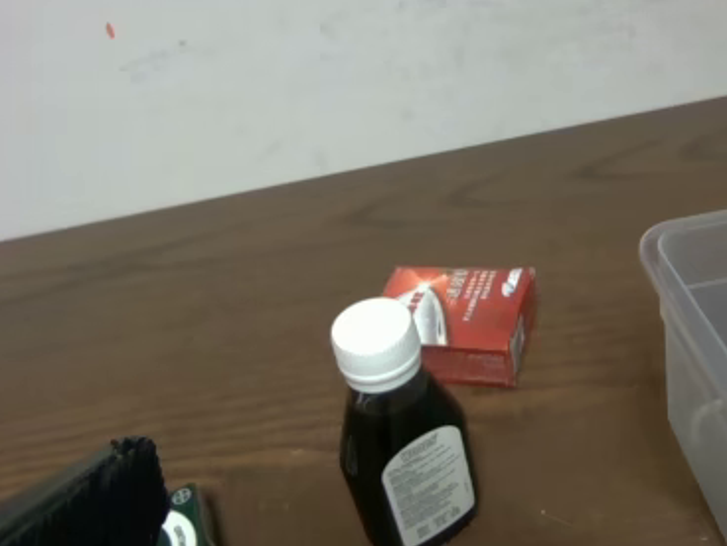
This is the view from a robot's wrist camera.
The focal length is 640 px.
The approach depth from the fingertips to the red box @ 471,303 is about 0.229 metres.
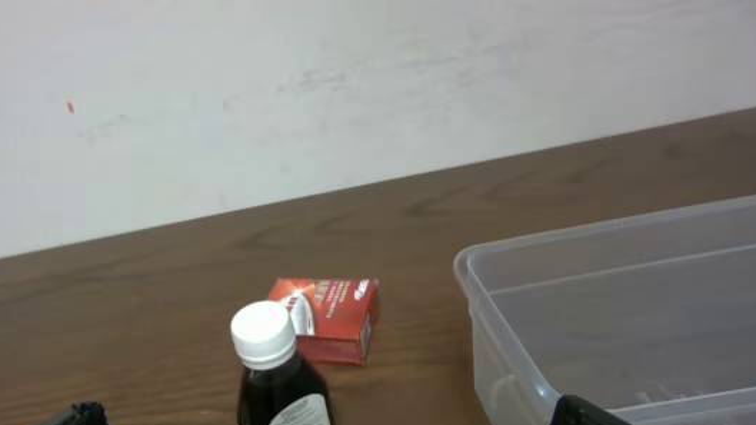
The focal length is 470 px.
The approach depth from the fingertips to the white cap @ 262,324 is about 0.115 metres.
